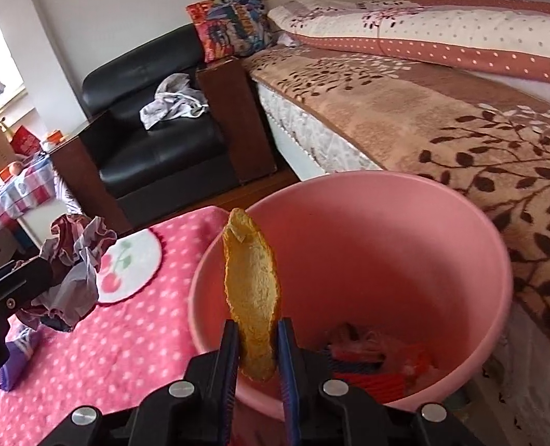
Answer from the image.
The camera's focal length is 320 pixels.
From where the picture was taken, point (136,281) is about 0.30m away.
Point (86,275) sits 0.14m from the camera.
As far as I can tell, point (309,256) is 0.31m from the camera.
The straight-line distance between point (91,271) and point (43,30) is 2.03m.
As far as I can tell, point (65,350) is 0.25m from the camera.
